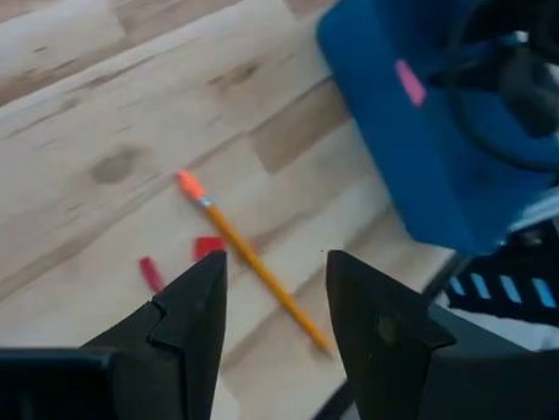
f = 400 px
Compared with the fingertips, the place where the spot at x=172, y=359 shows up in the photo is lower.
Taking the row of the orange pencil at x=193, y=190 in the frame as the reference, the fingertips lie below it.
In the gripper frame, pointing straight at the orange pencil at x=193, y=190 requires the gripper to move down.
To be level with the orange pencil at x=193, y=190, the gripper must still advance 0.175 m.
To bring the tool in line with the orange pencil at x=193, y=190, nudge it left.
